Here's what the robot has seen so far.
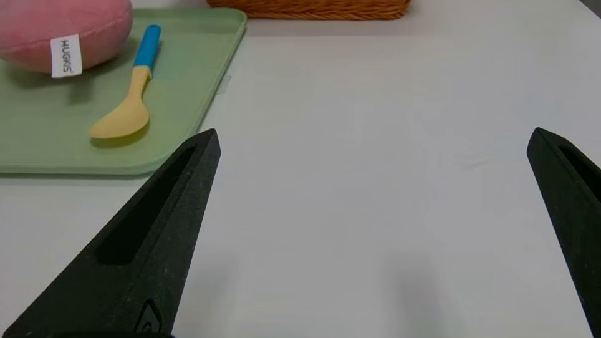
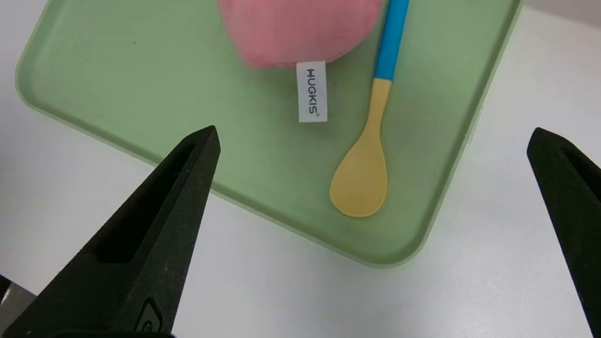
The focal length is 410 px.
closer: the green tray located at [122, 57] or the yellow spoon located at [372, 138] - The yellow spoon.
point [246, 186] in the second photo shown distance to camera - 32.6 centimetres.
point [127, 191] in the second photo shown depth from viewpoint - 35.4 centimetres.
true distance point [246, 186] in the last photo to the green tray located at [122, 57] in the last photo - 16.5 centimetres.
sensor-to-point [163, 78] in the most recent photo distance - 35.5 centimetres.
